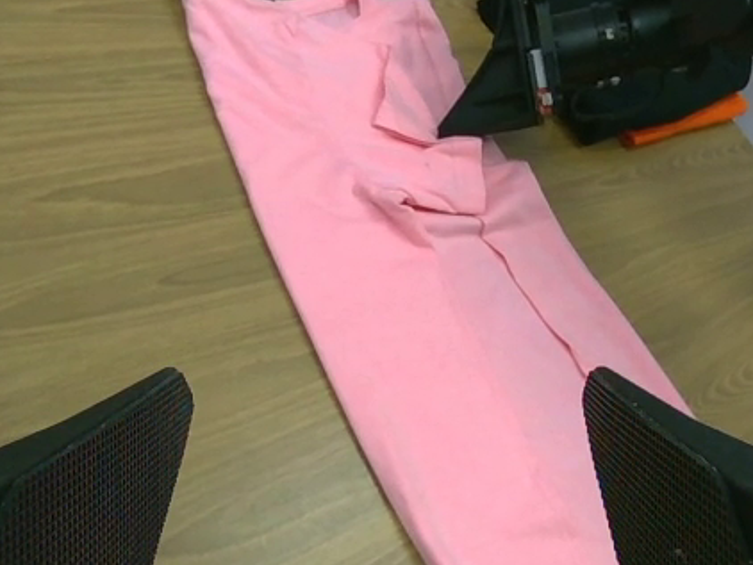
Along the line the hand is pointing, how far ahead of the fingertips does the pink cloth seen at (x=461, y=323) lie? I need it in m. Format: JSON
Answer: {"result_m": 0.212}
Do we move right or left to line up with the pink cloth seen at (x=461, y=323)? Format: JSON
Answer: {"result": "right"}
